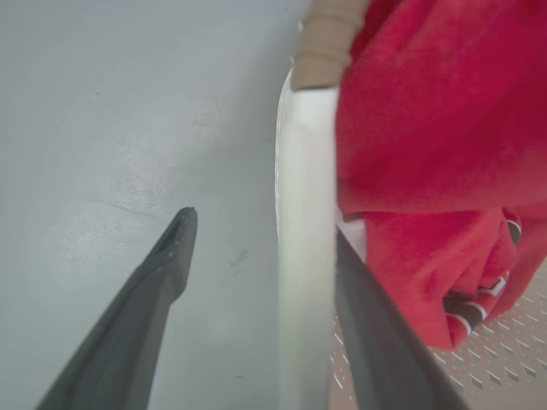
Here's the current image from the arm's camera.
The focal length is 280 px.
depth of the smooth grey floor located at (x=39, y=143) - 0.204 m
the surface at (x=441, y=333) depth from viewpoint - 0.135 m
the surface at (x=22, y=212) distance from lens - 0.219 m
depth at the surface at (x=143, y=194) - 0.220 m
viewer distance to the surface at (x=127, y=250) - 0.236 m
